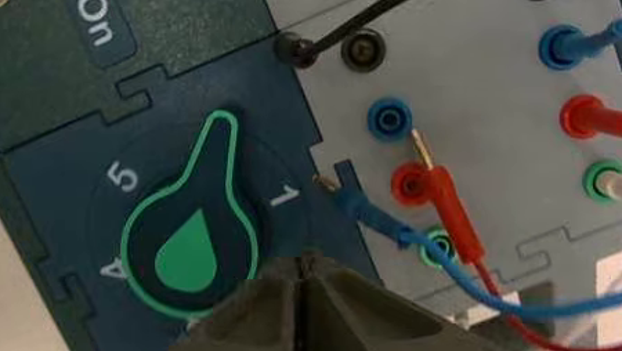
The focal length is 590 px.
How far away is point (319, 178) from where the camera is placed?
18.9 centimetres

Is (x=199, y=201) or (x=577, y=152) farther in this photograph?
(x=577, y=152)

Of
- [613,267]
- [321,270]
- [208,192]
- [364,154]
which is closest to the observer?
[321,270]

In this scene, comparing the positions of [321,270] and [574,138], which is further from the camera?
[574,138]

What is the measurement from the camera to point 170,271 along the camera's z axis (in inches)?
6.86

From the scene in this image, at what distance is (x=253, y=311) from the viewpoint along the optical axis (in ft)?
0.33

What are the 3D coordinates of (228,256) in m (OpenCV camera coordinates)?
(-0.025, 0.024, 0.174)

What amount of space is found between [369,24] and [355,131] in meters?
0.03

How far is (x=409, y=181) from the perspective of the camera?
0.629 feet

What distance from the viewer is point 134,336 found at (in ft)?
0.66

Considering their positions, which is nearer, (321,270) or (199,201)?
(321,270)

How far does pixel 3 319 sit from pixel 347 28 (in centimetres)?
23.3

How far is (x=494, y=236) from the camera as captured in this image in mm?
198

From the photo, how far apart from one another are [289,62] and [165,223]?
60 millimetres

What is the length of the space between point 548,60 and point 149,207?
129 millimetres

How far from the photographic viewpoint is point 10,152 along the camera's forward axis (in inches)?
7.29

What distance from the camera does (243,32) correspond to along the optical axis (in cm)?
18.1

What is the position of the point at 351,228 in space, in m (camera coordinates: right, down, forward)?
(0.013, 0.018, 0.196)

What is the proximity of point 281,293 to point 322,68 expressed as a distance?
0.09 metres

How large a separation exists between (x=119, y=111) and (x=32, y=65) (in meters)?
0.03

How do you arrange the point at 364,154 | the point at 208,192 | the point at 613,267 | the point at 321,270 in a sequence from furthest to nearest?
the point at 613,267, the point at 364,154, the point at 208,192, the point at 321,270

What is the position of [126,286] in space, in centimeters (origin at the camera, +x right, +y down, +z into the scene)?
(-6.3, 3.8, 19.6)

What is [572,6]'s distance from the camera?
0.18 m
